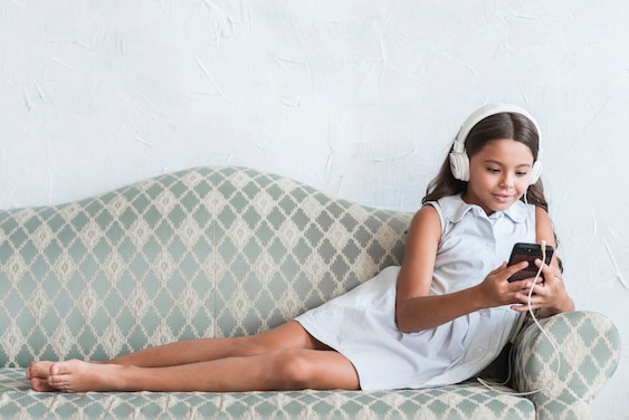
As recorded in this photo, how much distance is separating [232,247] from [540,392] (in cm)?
106

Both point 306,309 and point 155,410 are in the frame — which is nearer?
point 155,410

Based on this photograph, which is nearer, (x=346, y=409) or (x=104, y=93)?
(x=346, y=409)

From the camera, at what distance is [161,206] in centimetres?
278

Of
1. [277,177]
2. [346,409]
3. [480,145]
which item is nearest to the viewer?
[346,409]

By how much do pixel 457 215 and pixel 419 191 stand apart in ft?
1.51

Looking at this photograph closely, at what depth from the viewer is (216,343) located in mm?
2443

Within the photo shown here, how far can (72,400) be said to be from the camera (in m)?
2.11

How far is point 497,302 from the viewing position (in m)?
2.13

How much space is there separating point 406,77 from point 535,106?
0.44m

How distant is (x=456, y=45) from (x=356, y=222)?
28.4 inches

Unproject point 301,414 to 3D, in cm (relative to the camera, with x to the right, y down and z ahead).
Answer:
(-3, 47, 203)

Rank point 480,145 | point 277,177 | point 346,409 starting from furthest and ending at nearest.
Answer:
point 277,177
point 480,145
point 346,409

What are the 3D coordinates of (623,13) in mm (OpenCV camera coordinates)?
(1026, -650, 2918)

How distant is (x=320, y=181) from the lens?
2.98m

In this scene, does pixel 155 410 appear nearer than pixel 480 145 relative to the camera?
Yes

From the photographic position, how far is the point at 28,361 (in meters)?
2.69

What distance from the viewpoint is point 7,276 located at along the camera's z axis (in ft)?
8.97

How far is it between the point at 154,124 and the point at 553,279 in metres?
1.49

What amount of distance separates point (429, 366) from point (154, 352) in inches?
29.7

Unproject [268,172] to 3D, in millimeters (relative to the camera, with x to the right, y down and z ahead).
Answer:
(-152, -124, 2903)

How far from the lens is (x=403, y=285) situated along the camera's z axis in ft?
8.00

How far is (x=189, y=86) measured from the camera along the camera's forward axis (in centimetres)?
299
